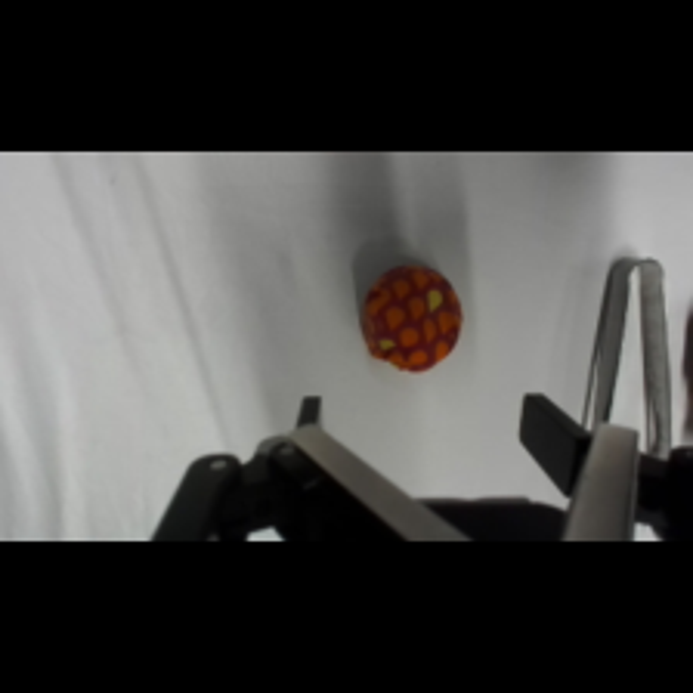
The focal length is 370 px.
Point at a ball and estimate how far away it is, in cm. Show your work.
Location: (413, 317)
Opposite edges: (411, 264), (411, 369)
Apparent span = 369 - 264 = 105 px
Physical span ~ 6.3 cm
Depth = focal length * physical span / apparent span = 370 * 6.3 / 105 = 22.2 cm
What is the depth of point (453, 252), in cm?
25.4
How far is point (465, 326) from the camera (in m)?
0.269
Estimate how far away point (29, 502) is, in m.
0.310
